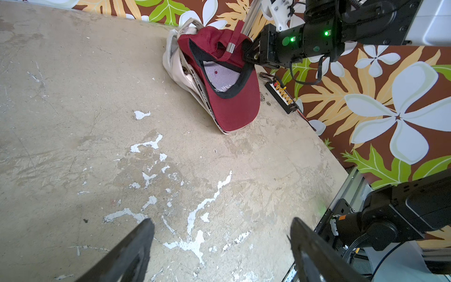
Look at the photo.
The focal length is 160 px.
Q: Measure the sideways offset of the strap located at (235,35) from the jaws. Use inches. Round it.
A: right: 1
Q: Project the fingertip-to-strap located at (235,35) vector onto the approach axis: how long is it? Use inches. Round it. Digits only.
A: 15
